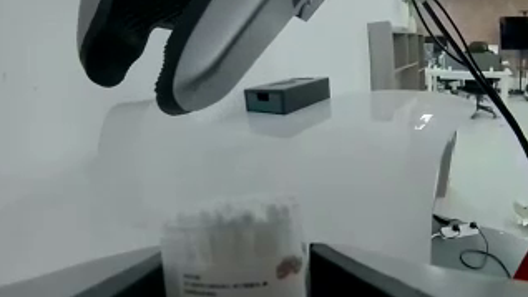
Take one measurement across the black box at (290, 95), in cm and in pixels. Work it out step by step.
Real size ≈ 28.2 cm
Edges: (245, 105), (330, 87)
Apparent size = √((330 - 245)² + (105 - 87)²) = 87 px
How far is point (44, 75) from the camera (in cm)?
41.8
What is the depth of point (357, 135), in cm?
45.4
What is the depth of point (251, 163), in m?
0.388
